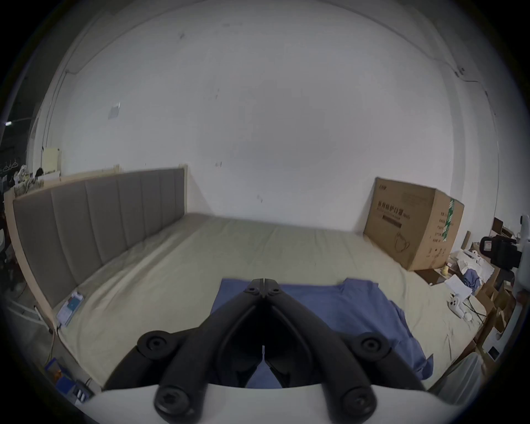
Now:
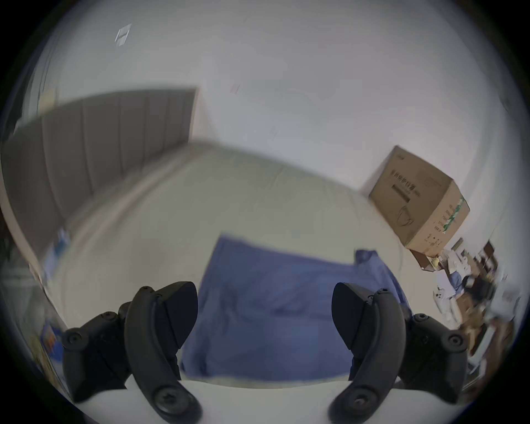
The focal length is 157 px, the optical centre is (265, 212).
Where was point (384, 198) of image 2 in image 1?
[377, 230]
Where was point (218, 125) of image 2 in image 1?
[209, 198]
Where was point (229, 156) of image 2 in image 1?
[222, 227]
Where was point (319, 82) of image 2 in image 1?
[291, 141]
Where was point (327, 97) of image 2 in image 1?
[301, 153]
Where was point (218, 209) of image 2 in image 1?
[216, 281]
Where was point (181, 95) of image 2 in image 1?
[172, 174]
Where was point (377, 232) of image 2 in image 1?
[375, 267]
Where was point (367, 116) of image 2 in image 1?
[342, 159]
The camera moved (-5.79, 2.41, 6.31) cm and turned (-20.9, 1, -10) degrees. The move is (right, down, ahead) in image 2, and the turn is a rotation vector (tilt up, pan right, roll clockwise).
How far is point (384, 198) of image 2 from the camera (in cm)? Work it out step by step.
In image 1: (377, 230)
Lens distortion: too large to triangulate
Depth ≈ 95.8 cm
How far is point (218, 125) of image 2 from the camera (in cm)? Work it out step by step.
In image 1: (209, 198)
Lens distortion: too large to triangulate
Depth ≈ 95.8 cm
